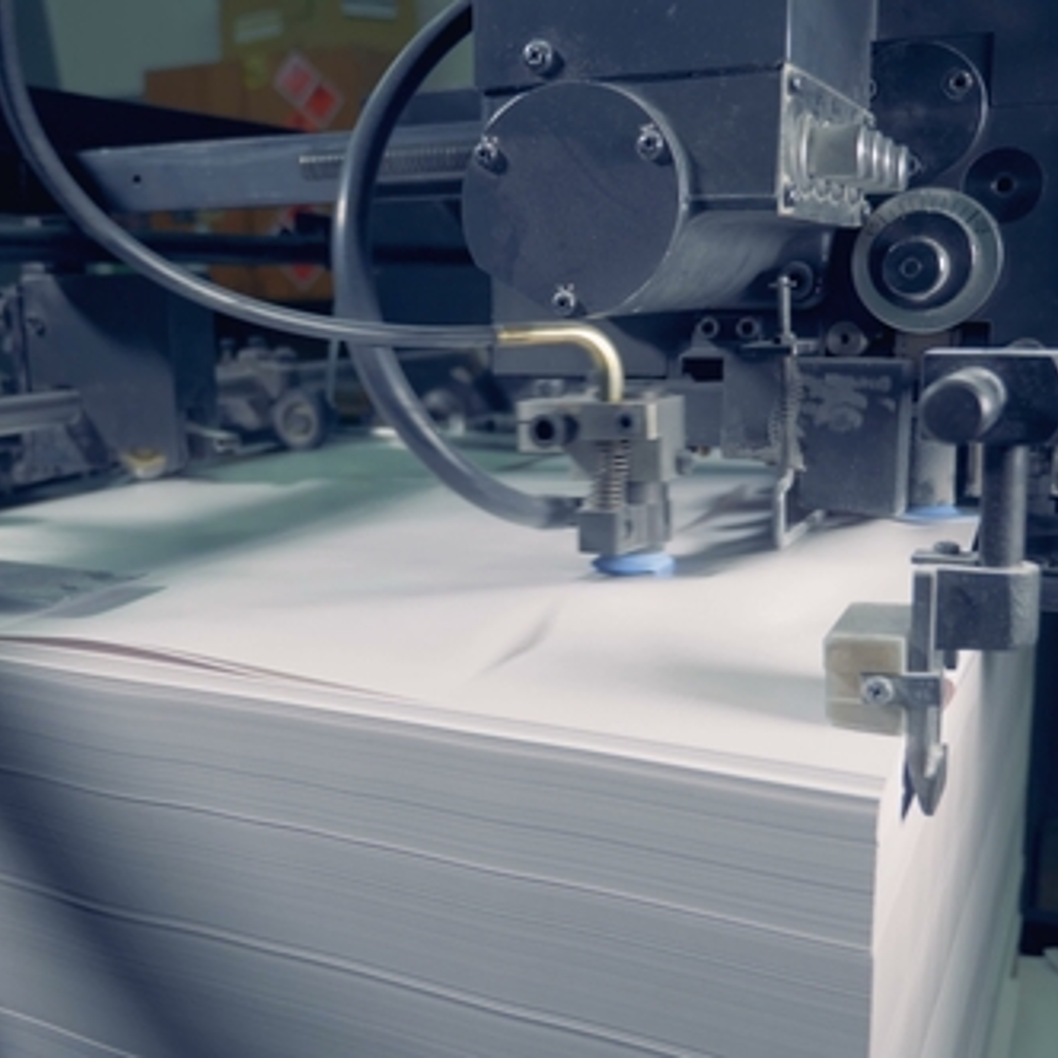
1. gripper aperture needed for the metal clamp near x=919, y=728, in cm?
1.2 centimetres
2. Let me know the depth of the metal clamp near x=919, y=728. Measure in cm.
73.3 centimetres
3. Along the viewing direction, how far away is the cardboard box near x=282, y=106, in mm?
2203 millimetres
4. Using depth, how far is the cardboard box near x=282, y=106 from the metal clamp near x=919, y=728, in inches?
63.7 inches
